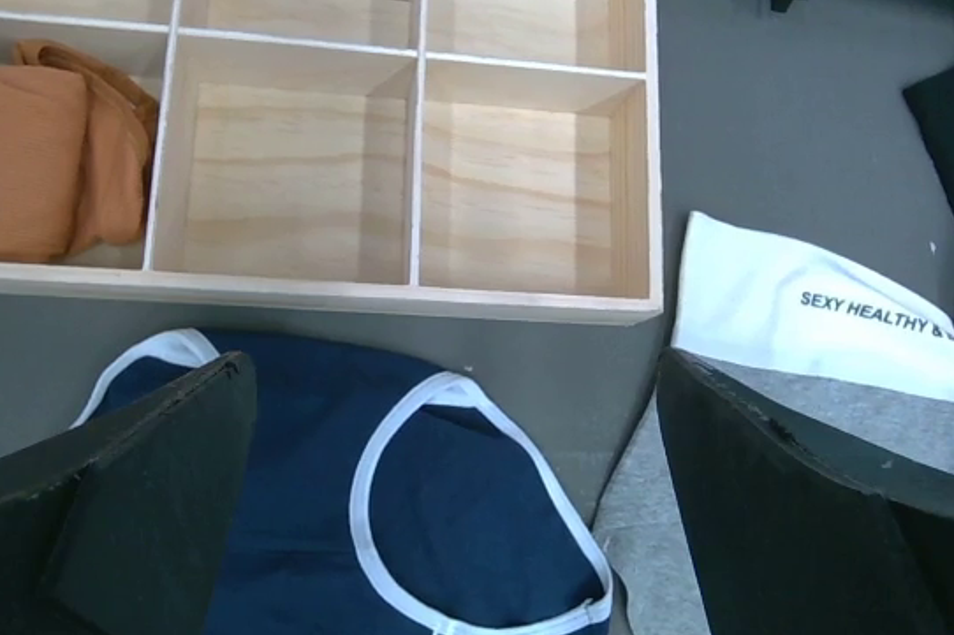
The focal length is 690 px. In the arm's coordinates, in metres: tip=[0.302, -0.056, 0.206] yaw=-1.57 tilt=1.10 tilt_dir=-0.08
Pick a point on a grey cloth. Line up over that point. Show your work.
Grey cloth: pixel (951, 437)
Spot straight below the gripper: (399, 404)
Gap right in the image: about 0.300 m
Gap up in the image: about -0.015 m
Image right, in the arm's axes = (cos(yaw), sin(yaw)) = (cos(-1.57), sin(-1.57)) = (0.001, -1.000)
Image up, in the arm's axes = (-sin(yaw), cos(yaw)) = (1.000, 0.001)
Move = gap right * image right + gap up * image up = 0.300 * (0.001, -1.000) + (-0.015) * (1.000, 0.001) = (-0.015, -0.300) m
Target = tip + move = (0.302, -0.056) + (-0.015, -0.300) = (0.287, -0.356) m
Distance to move = sqrt((-0.015)^2 + (-0.300)^2) = 0.300 m
Lined up already (within 0.02 m)? 0.300 >= 0.02, so no
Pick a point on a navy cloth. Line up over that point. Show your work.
Navy cloth: pixel (472, 537)
Spot straight below the gripper: (399, 404)
Gap right in the image: about 0.037 m
Gap up in the image: about -0.061 m
Image right, in the arm's axes = (cos(yaw), sin(yaw)) = (cos(-1.57), sin(-1.57)) = (0.001, -1.000)
Image up, in the arm's axes = (-sin(yaw), cos(yaw)) = (1.000, 0.001)
Move = gap right * image right + gap up * image up = 0.037 * (0.001, -1.000) + (-0.061) * (1.000, 0.001) = (-0.061, -0.037) m
Target = tip + move = (0.302, -0.056) + (-0.061, -0.037) = (0.241, -0.093) m
Distance to move = sqrt((-0.061)^2 + (-0.037)^2) = 0.071 m
Lined up already (within 0.02 m)? 0.071 >= 0.02, so no
